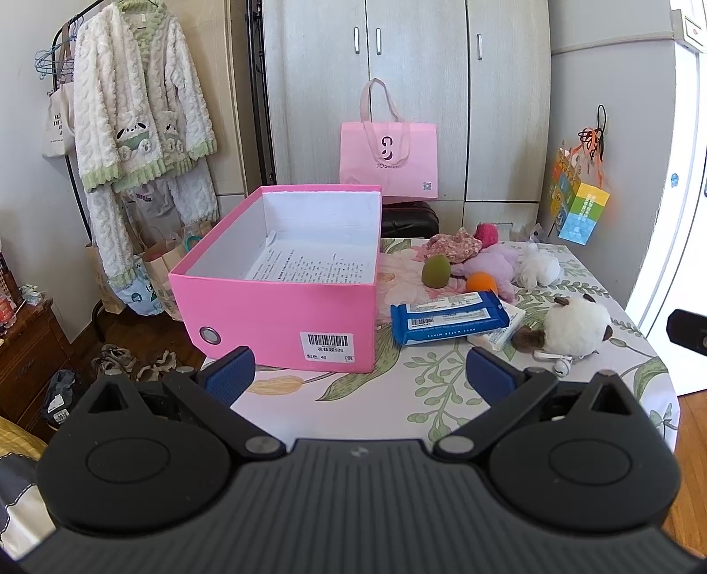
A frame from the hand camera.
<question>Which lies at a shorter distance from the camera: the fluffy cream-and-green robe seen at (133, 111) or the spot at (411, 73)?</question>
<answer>the fluffy cream-and-green robe seen at (133, 111)</answer>
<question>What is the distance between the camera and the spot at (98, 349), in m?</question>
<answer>1.177 meters</answer>
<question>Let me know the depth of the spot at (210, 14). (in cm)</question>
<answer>88.5 centimeters</answer>
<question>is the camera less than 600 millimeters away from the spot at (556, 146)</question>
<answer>no</answer>
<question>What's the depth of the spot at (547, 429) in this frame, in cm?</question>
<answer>6.0 centimeters</answer>
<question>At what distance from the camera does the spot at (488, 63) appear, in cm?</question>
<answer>92.5 centimeters</answer>
